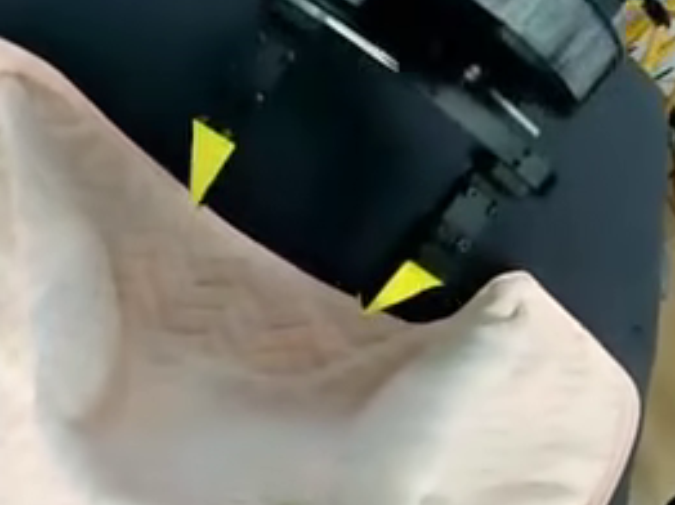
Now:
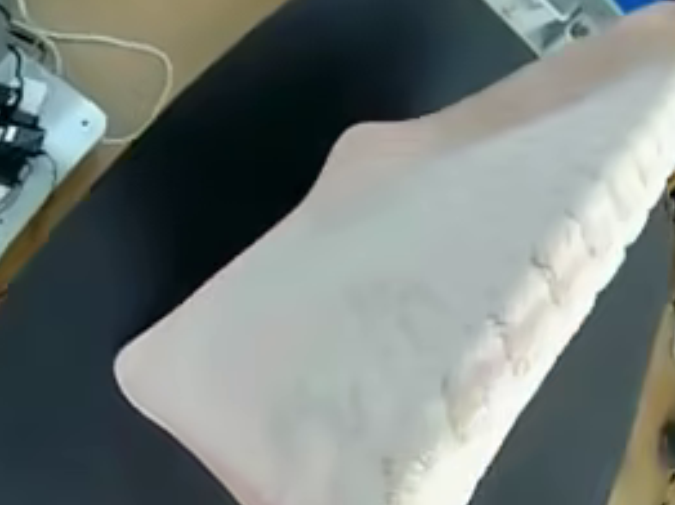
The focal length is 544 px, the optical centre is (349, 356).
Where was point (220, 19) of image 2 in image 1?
hidden
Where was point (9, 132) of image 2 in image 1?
out of view
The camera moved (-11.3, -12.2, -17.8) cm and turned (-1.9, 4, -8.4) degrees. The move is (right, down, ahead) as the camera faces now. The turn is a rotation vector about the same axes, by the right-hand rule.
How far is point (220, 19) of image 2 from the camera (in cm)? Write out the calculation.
Match in image 1: hidden, so can't triangulate
Estimated depth ≈ 125.1 cm
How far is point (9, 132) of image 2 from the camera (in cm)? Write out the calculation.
Match in image 1: out of view, so can't triangulate
Estimated depth ≈ 84.6 cm
